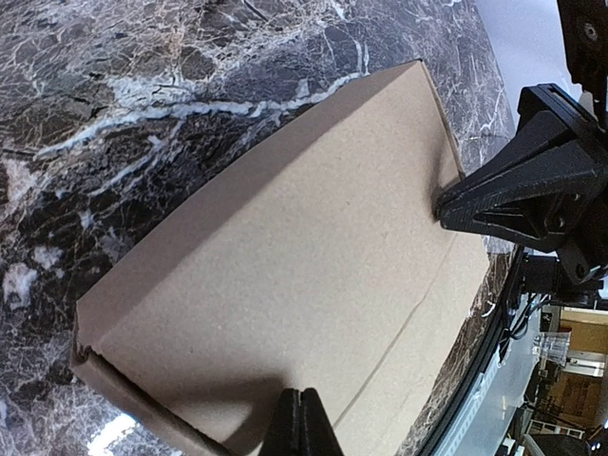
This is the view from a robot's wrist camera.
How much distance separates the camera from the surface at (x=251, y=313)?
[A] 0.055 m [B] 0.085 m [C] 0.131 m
[B] 0.085 m
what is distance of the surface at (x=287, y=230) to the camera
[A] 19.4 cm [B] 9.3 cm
[B] 9.3 cm
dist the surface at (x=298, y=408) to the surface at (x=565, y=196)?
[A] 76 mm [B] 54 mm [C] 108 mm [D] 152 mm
[D] 152 mm
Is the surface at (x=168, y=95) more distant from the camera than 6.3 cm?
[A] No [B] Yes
[B] Yes
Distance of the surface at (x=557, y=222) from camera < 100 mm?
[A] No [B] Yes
[A] No
